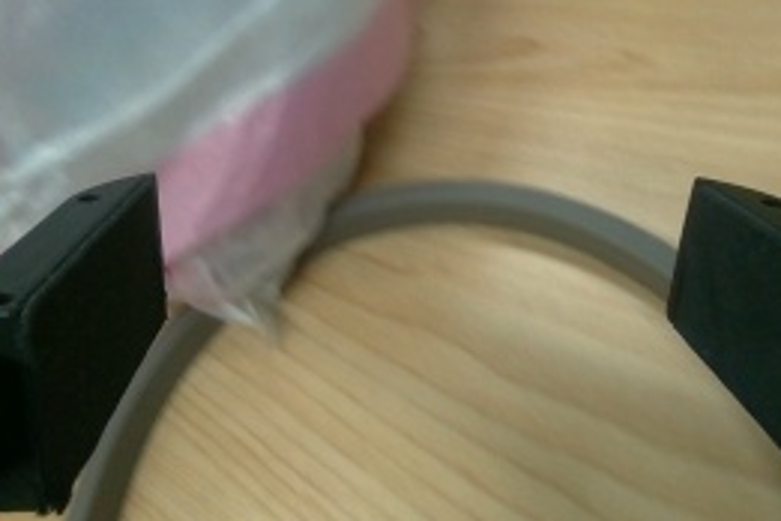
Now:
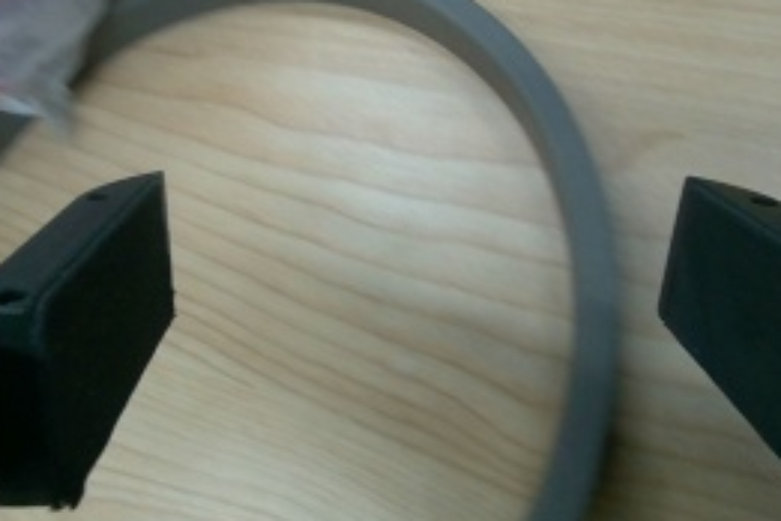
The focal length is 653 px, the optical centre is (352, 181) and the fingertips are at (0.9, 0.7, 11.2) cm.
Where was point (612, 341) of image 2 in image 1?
out of view
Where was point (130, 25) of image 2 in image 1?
[341, 231]
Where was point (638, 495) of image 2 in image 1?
out of view
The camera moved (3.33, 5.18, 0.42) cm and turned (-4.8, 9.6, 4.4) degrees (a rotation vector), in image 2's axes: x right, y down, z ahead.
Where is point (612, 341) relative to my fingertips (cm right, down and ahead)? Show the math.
In image 1: out of view, so can't triangulate
Depth by eye ≈ 12.8 cm
Right of the camera = (x - centre x) × depth / focal length = (612 - 352) × 12.8 / 653 = 5.1 cm
Down from the camera = (y - centre y) × depth / focal length = (341 - 181) × 12.8 / 653 = 3.1 cm
From the fingertips = (right, down, depth) - fingertips = (5.1, 3.1, 12.8) - (0.9, 0.7, 11.2) = (4.2, 2.4, 1.6) cm
Would the fingertips close on that exact spot? no
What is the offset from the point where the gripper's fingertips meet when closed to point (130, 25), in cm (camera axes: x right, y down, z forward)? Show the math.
In image 1: (341, 231)
Lens distortion: small
With the camera's turn undone = (341, 231) rotated by (4.8, -9.6, -4.4) degrees = (232, 181)
Parallax in y = 181 - 25 = 156 px
Pixels from centre = 181 - 181 = 0 px
Depth = (focal length × move down - pixels from centre × move ahead) / parallax = (653 × 5.18 - 0 × 0.42) / 156 = (3382.54 - 0) / 156 = 3382.54 / 156 = 21.7 cm
Right of the camera = (x - centre x) × depth / focal length = (130 - 352) × 21.7 / 653 = -7.4 cm
Down from the camera = (y - centre y) × depth / focal length = (25 - 181) × 21.7 / 653 = -5.2 cm
From the fingertips = (right, down, depth) - fingertips = (-7.4, -5.2, 21.7) - (0.9, 0.7, 11.2) = (-8.3, -5.9, 10.5) cm
Would the fingertips close on that exact spot? no
